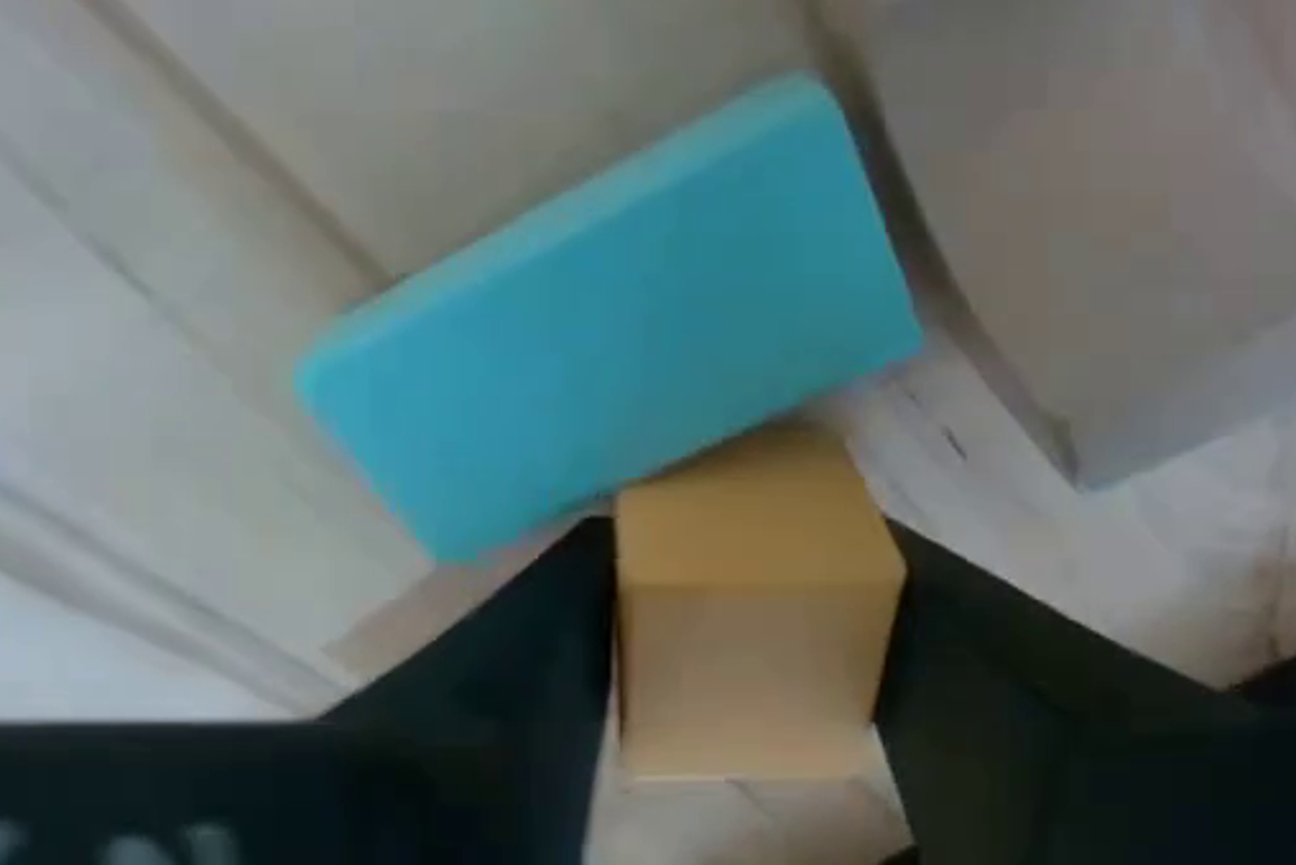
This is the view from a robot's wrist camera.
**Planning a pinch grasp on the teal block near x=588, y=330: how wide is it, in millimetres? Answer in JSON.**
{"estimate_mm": 29}

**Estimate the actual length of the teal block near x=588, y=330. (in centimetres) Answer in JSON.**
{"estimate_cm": 5.5}

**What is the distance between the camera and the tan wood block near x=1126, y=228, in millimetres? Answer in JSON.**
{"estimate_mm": 91}

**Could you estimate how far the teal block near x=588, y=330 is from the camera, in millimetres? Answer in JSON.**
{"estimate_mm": 76}

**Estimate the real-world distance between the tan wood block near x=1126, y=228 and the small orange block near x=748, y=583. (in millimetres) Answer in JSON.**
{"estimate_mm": 58}

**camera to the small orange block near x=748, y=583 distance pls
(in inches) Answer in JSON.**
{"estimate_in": 3.2}

